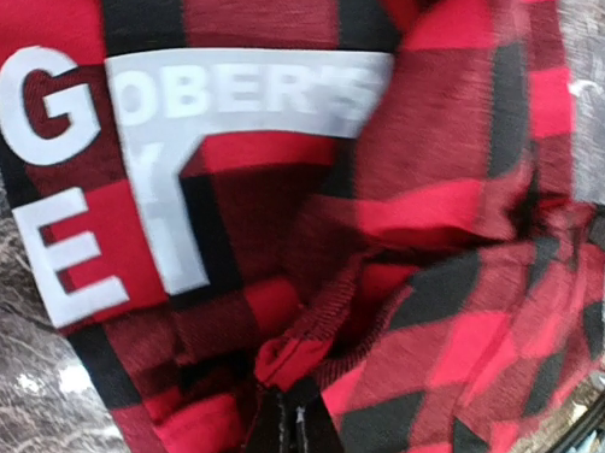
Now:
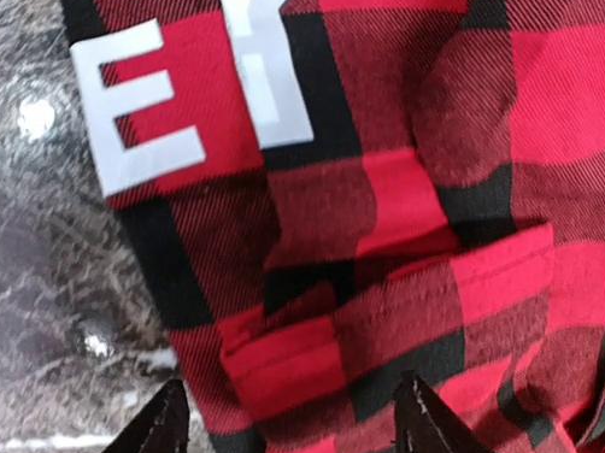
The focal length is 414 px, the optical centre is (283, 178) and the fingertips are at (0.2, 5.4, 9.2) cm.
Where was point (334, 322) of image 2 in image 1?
[233, 395]
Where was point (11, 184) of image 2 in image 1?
out of view
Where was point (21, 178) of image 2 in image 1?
out of view
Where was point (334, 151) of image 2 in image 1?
[223, 288]
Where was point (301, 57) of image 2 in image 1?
[195, 213]
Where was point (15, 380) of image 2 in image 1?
out of view
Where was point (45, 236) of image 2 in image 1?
[11, 353]
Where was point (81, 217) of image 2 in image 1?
[37, 338]
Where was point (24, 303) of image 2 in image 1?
out of view
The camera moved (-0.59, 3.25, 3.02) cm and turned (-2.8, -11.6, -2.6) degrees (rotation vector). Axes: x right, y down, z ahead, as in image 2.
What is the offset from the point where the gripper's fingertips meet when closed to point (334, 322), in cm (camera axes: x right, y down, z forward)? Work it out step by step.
Same point in image 1: (233, 395)
Lens distortion: too large to triangulate
Depth by eye ≈ 10.0 cm
Right of the camera = (x - centre x) × depth / focal length = (334 - 283) × 10.0 / 414 = 1.2 cm
Down from the camera = (y - centre y) × depth / focal length = (322 - 178) × 10.0 / 414 = 3.5 cm
Offset = (right, down, depth) - fingertips = (1.2, 3.5, 10.0) - (0.2, 5.4, 9.2) = (1.0, -1.9, 0.8) cm
Is that point where the fingertips would close? maybe
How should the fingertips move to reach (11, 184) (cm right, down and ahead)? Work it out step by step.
Same point in image 1: out of view, so can't triangulate
Depth by eye ≈ 9.1 cm
Right of the camera ≈ -7.1 cm
Down from the camera ≈ 0.2 cm
Offset = (right, down, depth) - fingertips = (-7.1, 0.2, 9.1) - (0.2, 5.4, 9.2) = (-7.3, -5.2, -0.1) cm
Is that point where the fingertips would close? no
